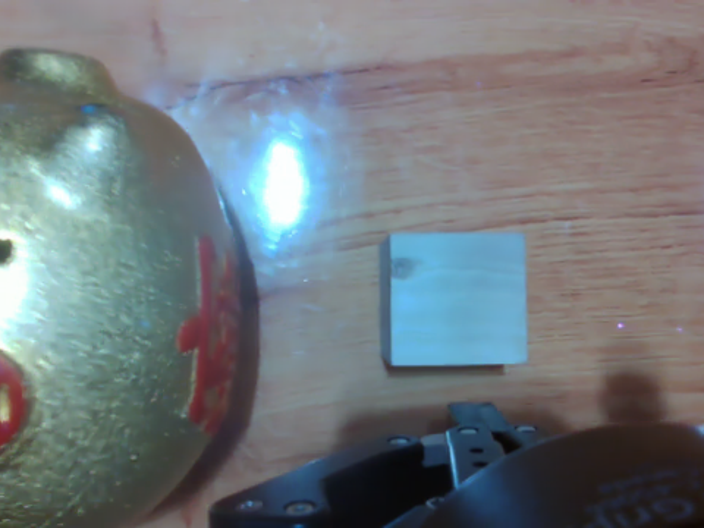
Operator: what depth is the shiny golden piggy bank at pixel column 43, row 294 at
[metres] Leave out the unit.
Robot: 0.167
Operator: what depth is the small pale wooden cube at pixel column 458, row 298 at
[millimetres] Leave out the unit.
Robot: 240
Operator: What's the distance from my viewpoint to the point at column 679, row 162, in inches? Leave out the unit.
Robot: 11.8
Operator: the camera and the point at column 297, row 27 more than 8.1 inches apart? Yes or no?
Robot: yes
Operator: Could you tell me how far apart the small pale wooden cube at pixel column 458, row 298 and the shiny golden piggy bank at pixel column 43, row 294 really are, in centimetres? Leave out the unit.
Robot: 13.7
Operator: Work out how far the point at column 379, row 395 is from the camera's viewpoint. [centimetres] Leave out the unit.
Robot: 28.6
